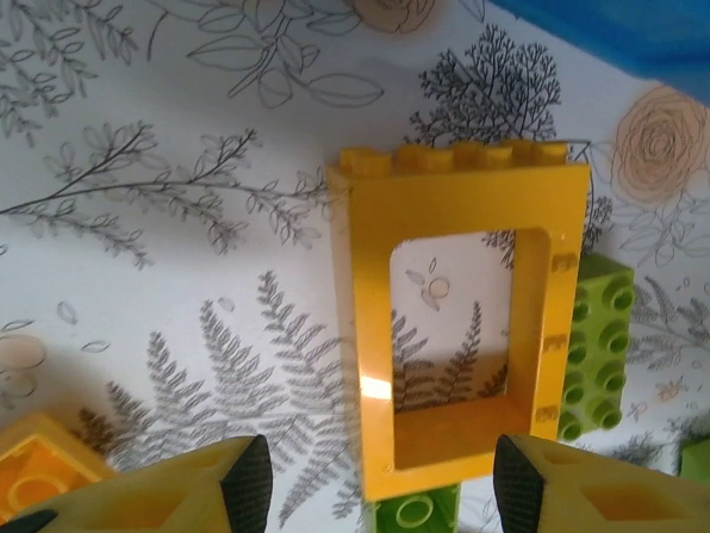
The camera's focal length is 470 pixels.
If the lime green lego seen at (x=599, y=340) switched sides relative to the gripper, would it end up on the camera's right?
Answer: No.
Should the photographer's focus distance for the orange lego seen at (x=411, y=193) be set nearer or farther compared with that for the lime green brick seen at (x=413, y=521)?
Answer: Nearer.
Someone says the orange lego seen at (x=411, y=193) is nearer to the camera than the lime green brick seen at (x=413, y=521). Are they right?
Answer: Yes.
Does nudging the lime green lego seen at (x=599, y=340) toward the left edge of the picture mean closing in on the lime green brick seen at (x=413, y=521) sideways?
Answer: Yes.
